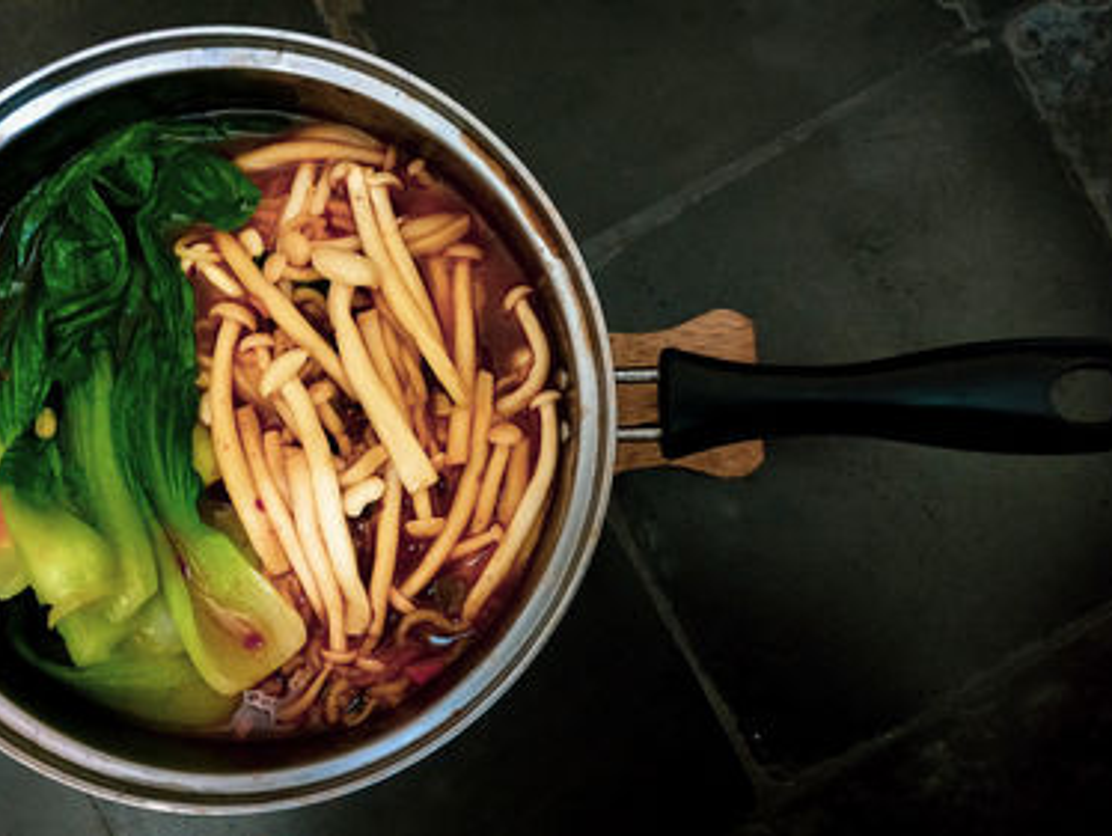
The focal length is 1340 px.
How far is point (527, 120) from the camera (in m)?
0.476
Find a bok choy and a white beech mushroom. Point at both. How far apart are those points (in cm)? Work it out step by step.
Bok choy: pixel (111, 438), depth ≈ 35.1 cm
White beech mushroom: pixel (322, 486), depth ≈ 33.9 cm
Difference in the image plane ≈ 5.7 cm
Depth difference = 35.1 - 33.9 = 1.2 cm
Distance = √(difference in the image plane² + depth difference²) = √(5.7² + 1.2²) = 5.8 cm
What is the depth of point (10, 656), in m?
0.360
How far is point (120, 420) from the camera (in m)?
0.352
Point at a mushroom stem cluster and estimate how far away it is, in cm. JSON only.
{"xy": [367, 406], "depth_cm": 34.2}
